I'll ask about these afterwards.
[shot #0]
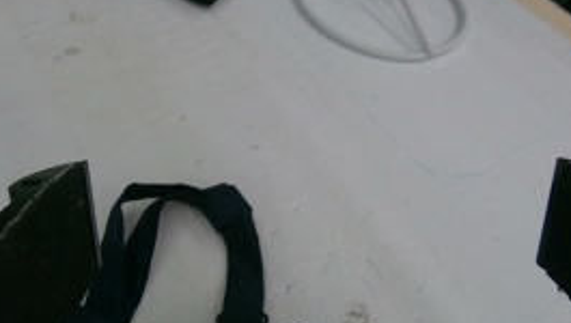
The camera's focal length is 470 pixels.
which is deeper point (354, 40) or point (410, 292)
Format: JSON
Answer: {"answer": "point (354, 40)"}
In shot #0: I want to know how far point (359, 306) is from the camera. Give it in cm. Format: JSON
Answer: {"answer_cm": 21.4}
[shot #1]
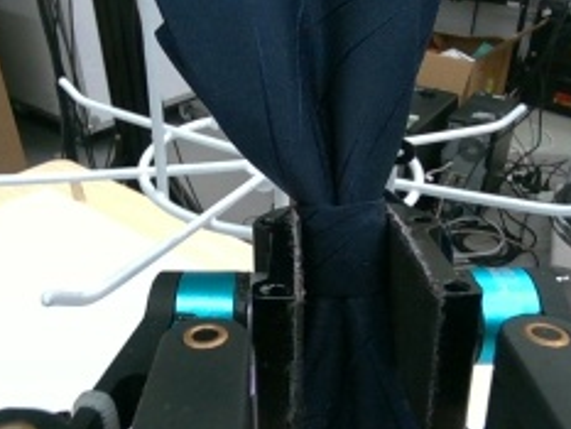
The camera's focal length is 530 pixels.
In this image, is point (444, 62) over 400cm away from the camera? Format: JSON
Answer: {"answer": false}
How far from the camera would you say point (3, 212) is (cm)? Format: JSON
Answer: {"answer_cm": 56.1}
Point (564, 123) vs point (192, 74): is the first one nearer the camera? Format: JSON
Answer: {"answer": false}
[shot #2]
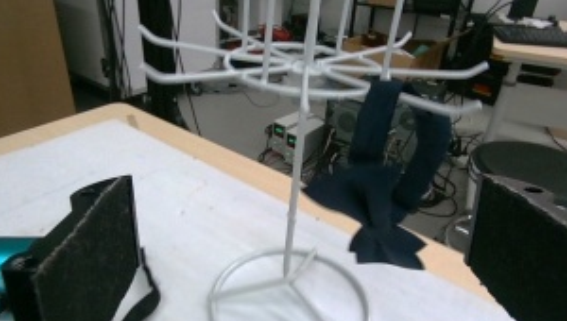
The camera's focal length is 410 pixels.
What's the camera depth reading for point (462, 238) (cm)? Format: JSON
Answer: {"answer_cm": 134.8}
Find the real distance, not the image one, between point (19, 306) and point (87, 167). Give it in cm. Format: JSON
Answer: {"answer_cm": 51.2}
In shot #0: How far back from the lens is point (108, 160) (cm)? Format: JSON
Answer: {"answer_cm": 23.6}
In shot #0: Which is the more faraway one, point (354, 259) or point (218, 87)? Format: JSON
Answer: {"answer": "point (218, 87)"}
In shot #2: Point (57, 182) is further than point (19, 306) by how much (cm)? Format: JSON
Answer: {"answer_cm": 42.8}
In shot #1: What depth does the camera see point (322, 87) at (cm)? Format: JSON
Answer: {"answer_cm": 9.4}
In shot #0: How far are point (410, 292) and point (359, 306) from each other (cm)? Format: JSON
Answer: {"answer_cm": 2.7}
